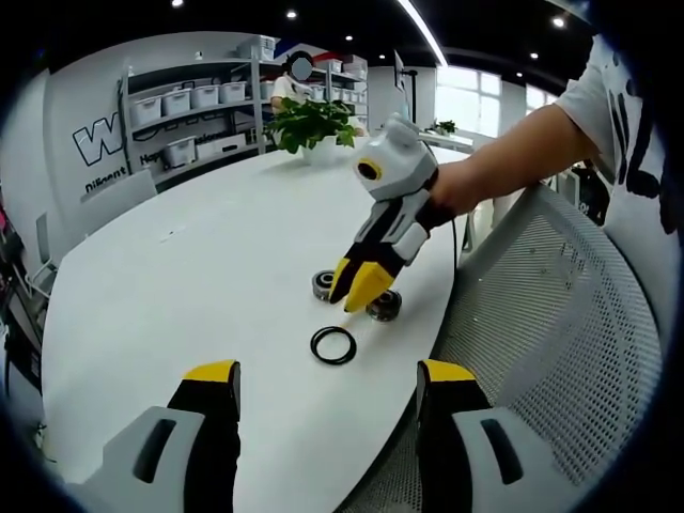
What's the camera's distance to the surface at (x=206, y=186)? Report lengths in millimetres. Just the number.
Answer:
758
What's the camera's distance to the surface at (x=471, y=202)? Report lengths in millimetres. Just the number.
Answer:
221
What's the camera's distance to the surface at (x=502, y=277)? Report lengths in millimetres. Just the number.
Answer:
232
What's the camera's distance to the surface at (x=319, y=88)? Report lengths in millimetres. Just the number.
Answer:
2676
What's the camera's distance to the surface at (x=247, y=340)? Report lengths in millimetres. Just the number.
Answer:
231
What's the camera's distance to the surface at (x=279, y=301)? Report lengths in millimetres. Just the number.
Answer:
280
